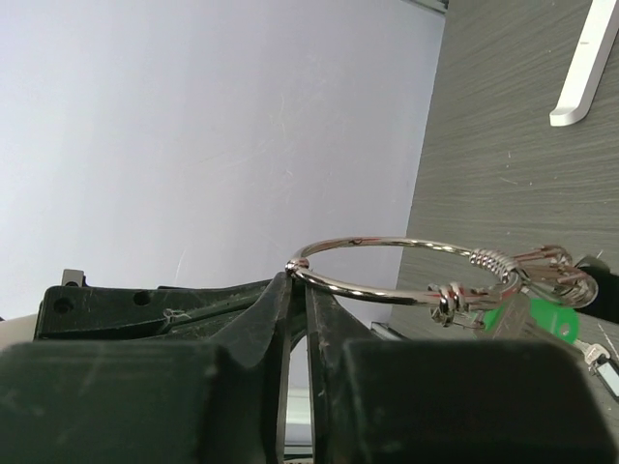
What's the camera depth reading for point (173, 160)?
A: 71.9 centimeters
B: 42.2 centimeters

A

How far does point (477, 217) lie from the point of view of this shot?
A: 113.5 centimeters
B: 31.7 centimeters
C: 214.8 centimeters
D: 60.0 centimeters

D

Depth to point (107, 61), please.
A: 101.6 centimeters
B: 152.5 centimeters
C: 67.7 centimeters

C

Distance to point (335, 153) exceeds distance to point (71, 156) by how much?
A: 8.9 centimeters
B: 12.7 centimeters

B

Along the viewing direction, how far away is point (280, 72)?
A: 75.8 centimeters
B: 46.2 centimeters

A

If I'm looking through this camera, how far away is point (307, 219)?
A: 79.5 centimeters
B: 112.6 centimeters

A

